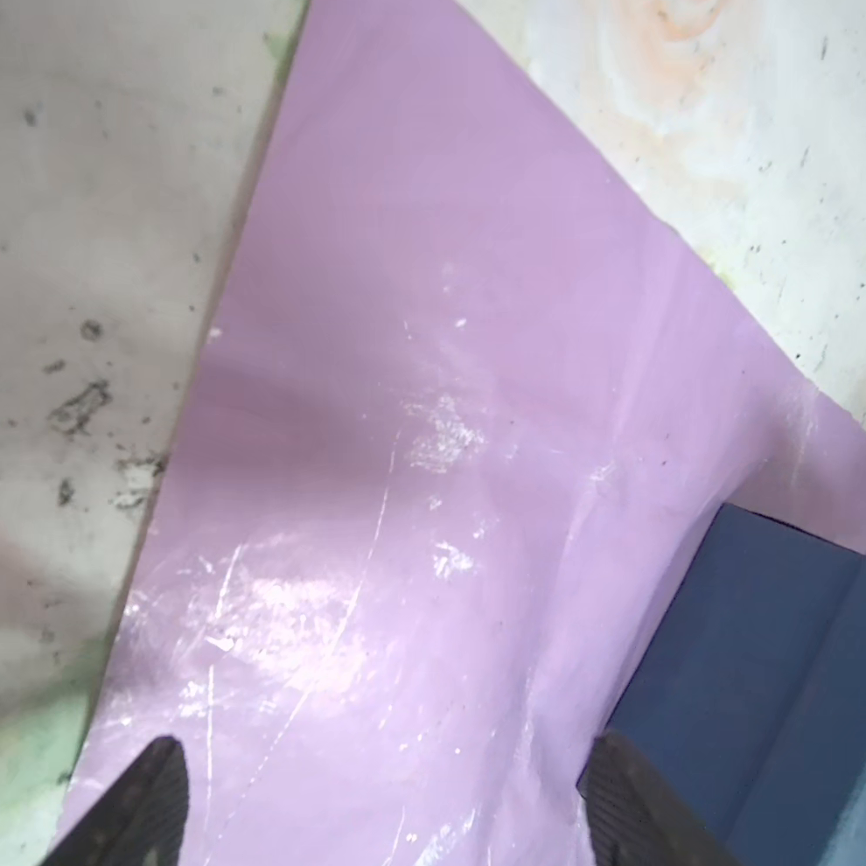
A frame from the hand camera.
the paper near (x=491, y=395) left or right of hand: right
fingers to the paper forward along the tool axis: 69 mm
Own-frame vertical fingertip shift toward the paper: up
